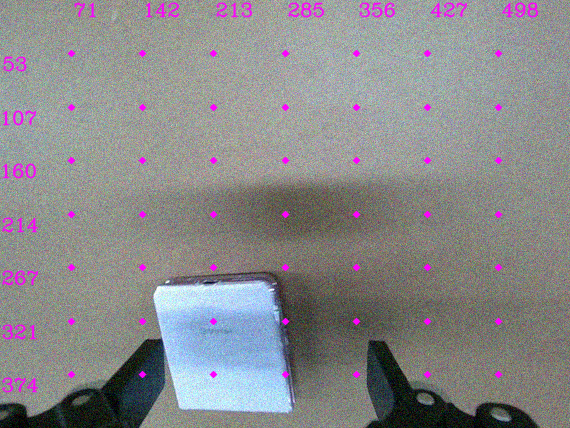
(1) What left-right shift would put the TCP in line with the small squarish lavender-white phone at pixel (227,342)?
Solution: 2.5 centimetres to the left
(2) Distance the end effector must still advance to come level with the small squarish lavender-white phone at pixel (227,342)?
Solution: ~3.4 centimetres
